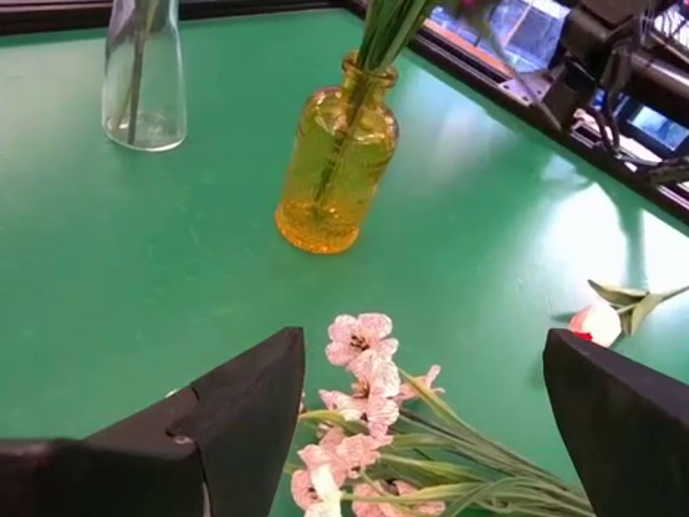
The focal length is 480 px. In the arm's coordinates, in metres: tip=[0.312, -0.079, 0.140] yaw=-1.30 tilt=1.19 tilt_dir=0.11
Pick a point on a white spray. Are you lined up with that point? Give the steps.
White spray: at (362, 424)
Going straight down, the gripper lands at: (300, 499)
Gap right in the image ≈ 0.024 m
Gap up in the image ≈ 0.033 m
Image right, in the arm's axes = (cos(yaw), sin(yaw)) = (cos(-1.30), sin(-1.30)) = (0.267, -0.964)
Image up, in the arm's axes = (-sin(yaw), cos(yaw)) = (0.964, 0.267)
Move = gap right * image right + gap up * image up = 0.024 * (0.267, -0.964) + 0.033 * (0.964, 0.267) = (0.038, -0.014) m
Goal = tip + move = (0.312, -0.079) + (0.038, -0.014) = (0.350, -0.093) m
Length of the move = sqrt(0.038^2 + (-0.014)^2) = 0.040 m
Lined up (within 0.02 m)? 0.040 >= 0.02, so no
